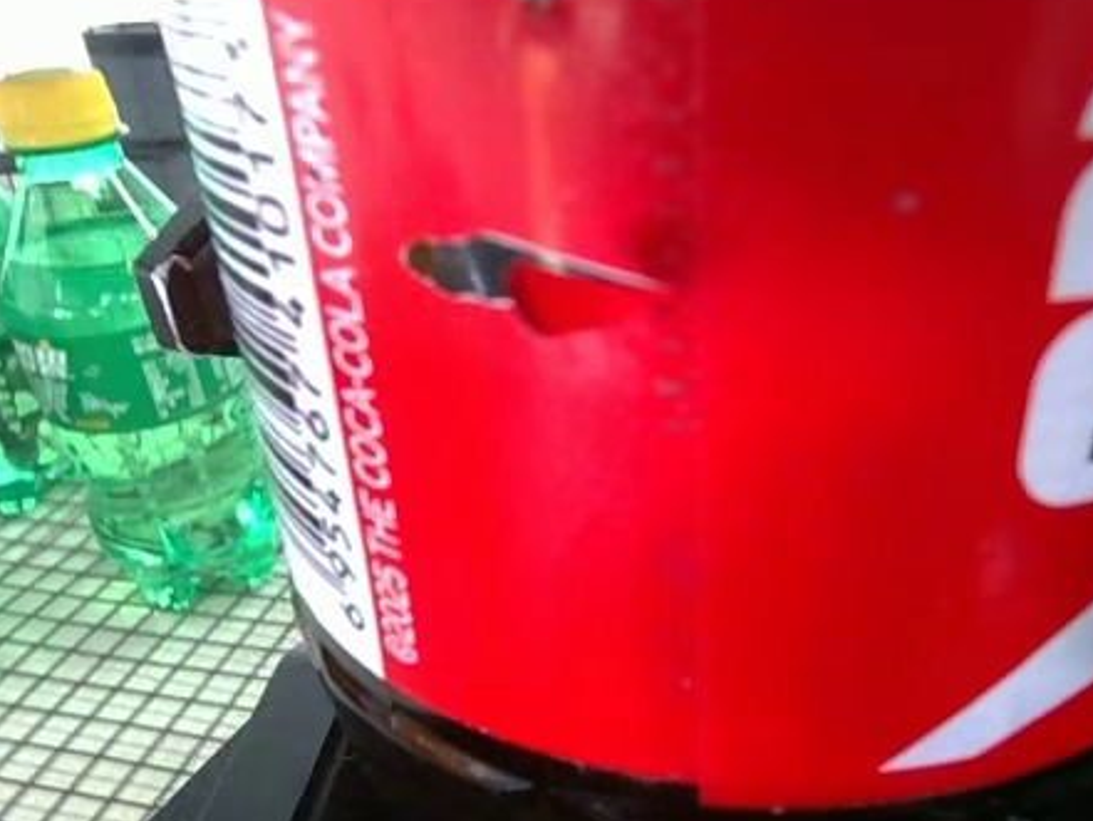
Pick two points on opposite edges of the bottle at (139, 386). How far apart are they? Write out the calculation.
Physical size ≈ 15.3 cm
Opposite edges: (7, 78), (223, 579)
Size in pixels = √((223 - 7)² + (579 - 78)²) = 546 px
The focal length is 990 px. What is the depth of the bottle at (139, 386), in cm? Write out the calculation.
Depth = focal length × physical size / size in pixels = 990 × 15.3 / 546 = 27.7 cm
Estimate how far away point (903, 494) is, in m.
0.049
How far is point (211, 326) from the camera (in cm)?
6.8
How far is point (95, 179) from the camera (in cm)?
25.9
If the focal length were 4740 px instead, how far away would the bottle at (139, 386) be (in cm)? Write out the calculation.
Depth = focal length × physical size / size in pixels = 4740 × 15.3 / 546 = 132.8 cm
